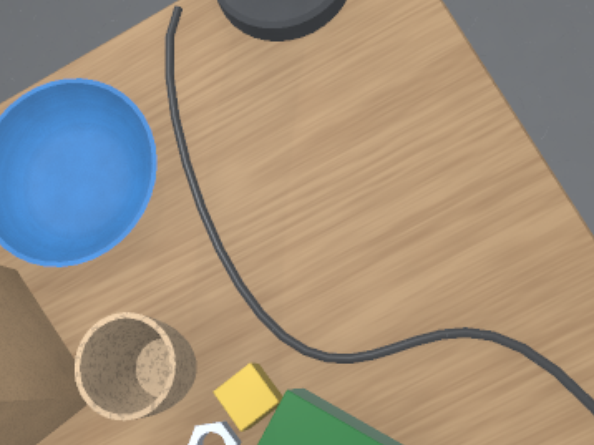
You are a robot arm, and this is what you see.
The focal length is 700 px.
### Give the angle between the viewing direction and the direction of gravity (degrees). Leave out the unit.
15

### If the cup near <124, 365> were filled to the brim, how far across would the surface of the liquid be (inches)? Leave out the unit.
1.9

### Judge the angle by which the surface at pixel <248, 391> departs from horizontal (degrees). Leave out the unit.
0

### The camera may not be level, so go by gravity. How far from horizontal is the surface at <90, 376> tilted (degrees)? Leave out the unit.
89

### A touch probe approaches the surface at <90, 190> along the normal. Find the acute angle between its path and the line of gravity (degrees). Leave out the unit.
0

